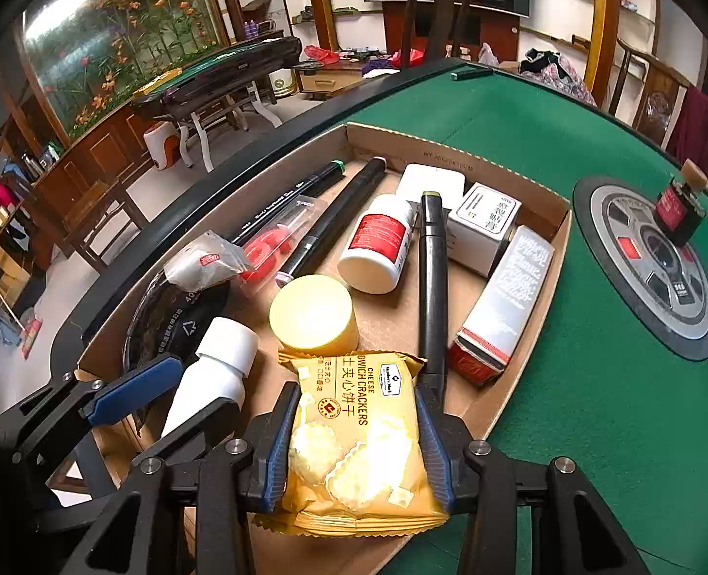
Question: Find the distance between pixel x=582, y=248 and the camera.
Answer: 183 millimetres

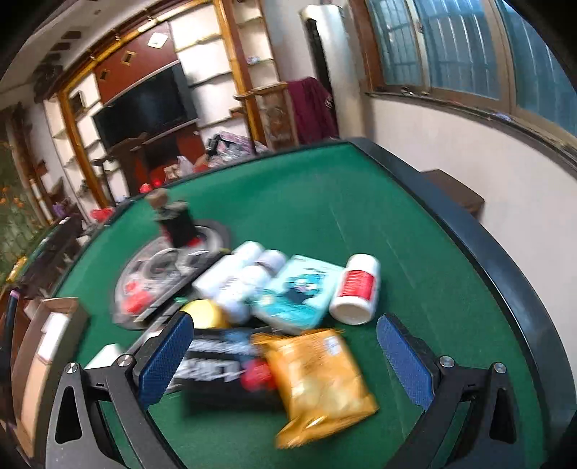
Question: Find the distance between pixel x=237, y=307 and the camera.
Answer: 175 millimetres

